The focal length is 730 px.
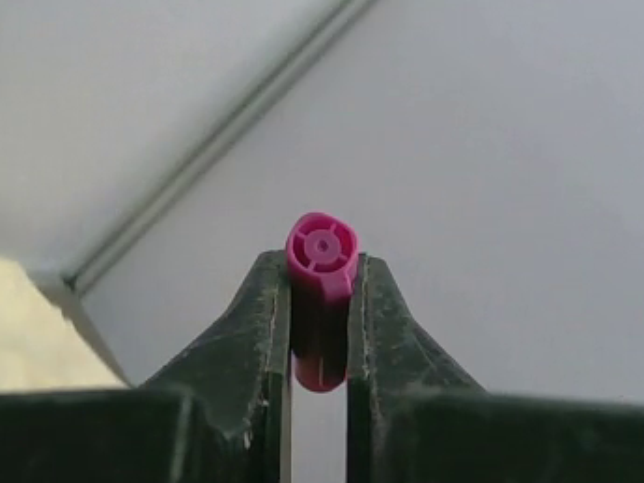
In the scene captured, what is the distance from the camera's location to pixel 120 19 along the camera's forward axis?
0.608 m

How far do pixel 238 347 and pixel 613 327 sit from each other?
0.666 metres

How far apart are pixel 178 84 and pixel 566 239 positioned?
41.5 centimetres

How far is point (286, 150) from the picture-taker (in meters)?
0.817

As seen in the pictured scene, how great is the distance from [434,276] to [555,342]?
5.23 inches

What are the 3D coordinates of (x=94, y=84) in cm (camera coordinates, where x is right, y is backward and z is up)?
(-20.5, -65.2, 14.2)

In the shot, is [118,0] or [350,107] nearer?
[118,0]

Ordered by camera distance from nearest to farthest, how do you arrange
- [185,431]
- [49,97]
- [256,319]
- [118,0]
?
1. [185,431]
2. [256,319]
3. [118,0]
4. [49,97]

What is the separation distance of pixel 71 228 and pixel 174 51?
0.819 feet

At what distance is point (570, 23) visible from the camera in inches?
28.27

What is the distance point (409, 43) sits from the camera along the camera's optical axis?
30.45 inches

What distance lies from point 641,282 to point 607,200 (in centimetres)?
8.3

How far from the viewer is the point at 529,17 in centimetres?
73.2

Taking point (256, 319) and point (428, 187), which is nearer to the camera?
point (256, 319)

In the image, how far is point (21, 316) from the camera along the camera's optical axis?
0.667 meters

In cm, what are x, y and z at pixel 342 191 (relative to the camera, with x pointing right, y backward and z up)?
(2.2, -79.2, 5.5)

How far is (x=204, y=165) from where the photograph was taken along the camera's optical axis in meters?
0.839

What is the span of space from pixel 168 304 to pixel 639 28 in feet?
1.917

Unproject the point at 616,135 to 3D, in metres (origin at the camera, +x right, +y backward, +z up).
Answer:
(0.285, -0.699, 0.103)

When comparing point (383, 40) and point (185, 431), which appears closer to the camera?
point (185, 431)

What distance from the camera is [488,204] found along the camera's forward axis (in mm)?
738

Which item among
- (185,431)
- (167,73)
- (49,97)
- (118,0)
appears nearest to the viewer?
(185,431)

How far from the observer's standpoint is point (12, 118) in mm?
615
